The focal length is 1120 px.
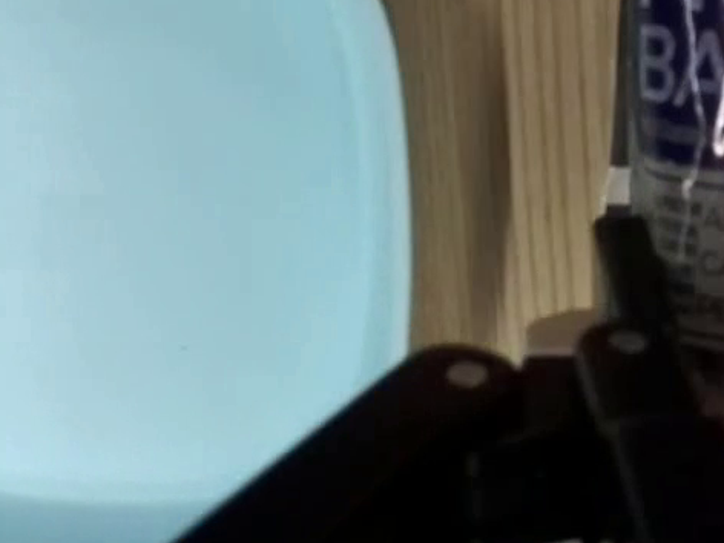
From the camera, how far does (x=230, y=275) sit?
28.0 cm

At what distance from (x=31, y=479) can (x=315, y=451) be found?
21.7 cm

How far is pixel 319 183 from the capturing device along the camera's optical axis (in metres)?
0.27

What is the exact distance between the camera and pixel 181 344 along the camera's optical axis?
0.947 feet

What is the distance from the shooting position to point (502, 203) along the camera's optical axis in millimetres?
260

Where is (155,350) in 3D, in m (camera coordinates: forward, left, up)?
(0.291, 0.050, -0.019)

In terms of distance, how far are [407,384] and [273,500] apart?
0.074 ft

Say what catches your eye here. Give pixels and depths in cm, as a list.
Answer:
- light-blue plate (51, 167): 28.2 cm

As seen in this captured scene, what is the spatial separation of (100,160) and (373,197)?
0.222ft

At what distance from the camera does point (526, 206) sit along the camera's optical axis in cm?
25.9

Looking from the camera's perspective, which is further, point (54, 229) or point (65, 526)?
point (65, 526)

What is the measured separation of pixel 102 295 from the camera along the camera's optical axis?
289mm

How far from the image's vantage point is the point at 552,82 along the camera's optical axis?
0.817 ft

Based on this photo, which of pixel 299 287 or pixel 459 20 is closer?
pixel 459 20

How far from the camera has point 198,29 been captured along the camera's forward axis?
10.36 inches

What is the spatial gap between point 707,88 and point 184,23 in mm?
159

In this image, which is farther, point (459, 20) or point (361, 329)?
point (361, 329)

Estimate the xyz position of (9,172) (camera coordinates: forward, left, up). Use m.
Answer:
(0.284, 0.084, 0.025)
